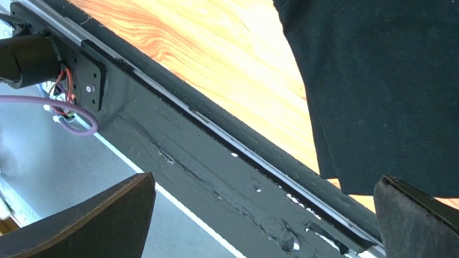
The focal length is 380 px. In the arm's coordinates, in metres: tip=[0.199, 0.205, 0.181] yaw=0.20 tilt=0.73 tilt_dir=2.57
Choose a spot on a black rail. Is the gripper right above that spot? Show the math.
Black rail: at (228, 162)
Where the gripper would land: (382, 86)
Offset right in the image ≈ -0.160 m
Offset up in the image ≈ -0.111 m
Image right, in the arm's axes = (cos(yaw), sin(yaw)) = (cos(0.20), sin(0.20)) = (0.980, 0.199)
Image up, in the arm's axes = (-sin(yaw), cos(yaw)) = (-0.199, 0.980)
Move = offset right × image right + offset up × image up = -0.160 × (0.980, 0.199) + (-0.111) × (-0.199, 0.980) = (-0.135, -0.141) m
New position = tip + move = (0.199, 0.205) + (-0.135, -0.141) = (0.064, 0.064) m
Distance to move = √((-0.135)² + (-0.141)²) = 0.195 m
Lined up (within 0.02 m)? 0.195 ≥ 0.02, so no
